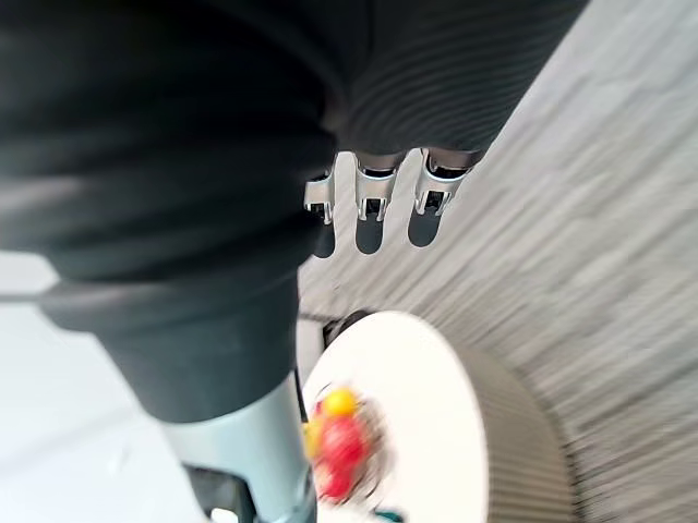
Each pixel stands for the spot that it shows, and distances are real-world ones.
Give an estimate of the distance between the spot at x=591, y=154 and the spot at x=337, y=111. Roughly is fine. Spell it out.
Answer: eight hundred forty-four millimetres
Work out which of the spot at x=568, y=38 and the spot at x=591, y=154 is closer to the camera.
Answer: the spot at x=591, y=154
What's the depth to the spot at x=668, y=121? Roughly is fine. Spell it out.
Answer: five hundred eighty-one millimetres
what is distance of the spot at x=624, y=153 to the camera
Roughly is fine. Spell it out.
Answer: six hundred thirty millimetres
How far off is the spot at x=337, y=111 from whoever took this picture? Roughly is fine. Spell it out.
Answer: sixty-four millimetres
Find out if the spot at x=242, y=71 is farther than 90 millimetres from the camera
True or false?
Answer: false
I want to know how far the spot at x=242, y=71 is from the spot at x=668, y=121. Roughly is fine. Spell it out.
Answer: eight hundred forty-six millimetres
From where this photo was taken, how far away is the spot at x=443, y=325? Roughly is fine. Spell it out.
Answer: eight hundred seventy-one millimetres
